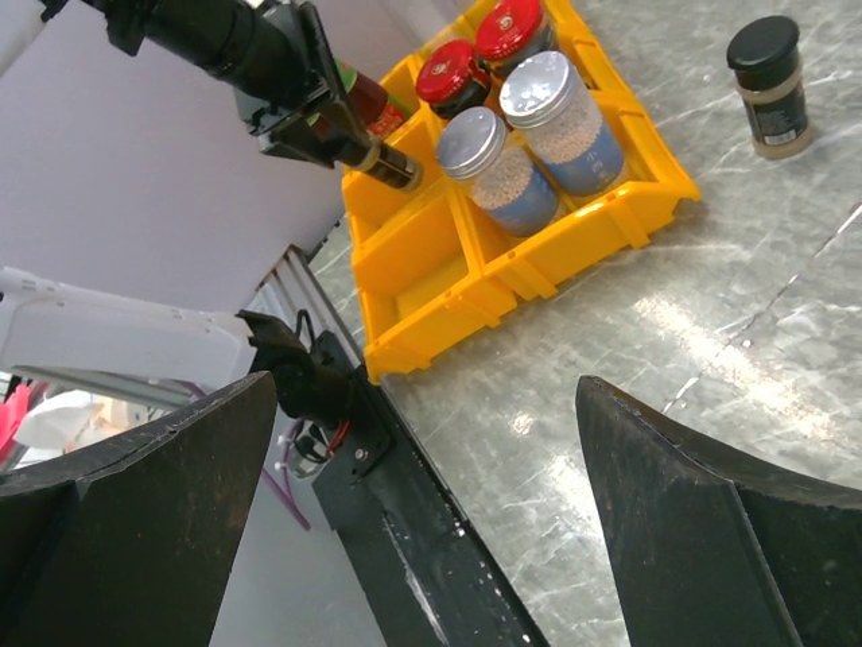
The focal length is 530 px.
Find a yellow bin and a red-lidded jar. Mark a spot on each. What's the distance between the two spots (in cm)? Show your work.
Yellow bin: pixel (438, 272), depth ≈ 58.3 cm
Red-lidded jar: pixel (453, 81), depth ≈ 47.2 cm
Gap across the image ≈ 16.2 cm
Depth gap = 58.3 - 47.2 = 11.1 cm
Distance = √(gap across the image² + depth gap²) = √(16.2² + 11.1²) = 19.6 cm
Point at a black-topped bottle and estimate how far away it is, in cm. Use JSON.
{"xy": [764, 59], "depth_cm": 33.4}
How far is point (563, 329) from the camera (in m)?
0.470
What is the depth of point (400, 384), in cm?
56.7
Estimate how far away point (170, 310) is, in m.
0.457
